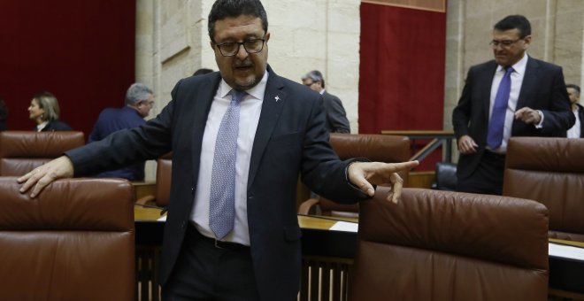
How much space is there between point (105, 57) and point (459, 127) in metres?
5.10

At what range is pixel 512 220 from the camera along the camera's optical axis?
4.13 feet

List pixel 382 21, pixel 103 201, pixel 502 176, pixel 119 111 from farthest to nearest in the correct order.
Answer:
pixel 382 21, pixel 119 111, pixel 502 176, pixel 103 201

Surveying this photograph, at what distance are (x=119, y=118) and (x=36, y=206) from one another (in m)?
2.72

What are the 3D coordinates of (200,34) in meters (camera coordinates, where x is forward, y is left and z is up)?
(4.13, 0.72, 0.90)

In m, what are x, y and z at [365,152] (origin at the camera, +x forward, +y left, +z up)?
(2.98, -0.41, -0.01)

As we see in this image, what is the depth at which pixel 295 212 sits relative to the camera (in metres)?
1.56

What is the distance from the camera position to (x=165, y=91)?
5340mm

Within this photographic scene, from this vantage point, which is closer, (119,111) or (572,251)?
(572,251)

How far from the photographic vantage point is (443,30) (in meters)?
7.15

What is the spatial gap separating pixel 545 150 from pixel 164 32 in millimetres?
4067

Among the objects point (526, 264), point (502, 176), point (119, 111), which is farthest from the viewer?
point (119, 111)

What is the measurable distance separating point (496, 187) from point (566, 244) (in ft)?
3.36

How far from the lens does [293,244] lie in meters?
1.54

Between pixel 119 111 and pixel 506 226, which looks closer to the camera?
pixel 506 226

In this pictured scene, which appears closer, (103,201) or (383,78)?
(103,201)

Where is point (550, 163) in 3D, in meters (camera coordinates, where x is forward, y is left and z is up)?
(2.25, -1.10, -0.05)

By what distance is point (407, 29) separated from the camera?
6746 mm

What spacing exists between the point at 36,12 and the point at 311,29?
377 cm

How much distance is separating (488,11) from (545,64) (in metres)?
4.63

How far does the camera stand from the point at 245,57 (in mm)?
1489

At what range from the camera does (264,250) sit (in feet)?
4.79

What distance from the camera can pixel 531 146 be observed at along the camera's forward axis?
2262 millimetres
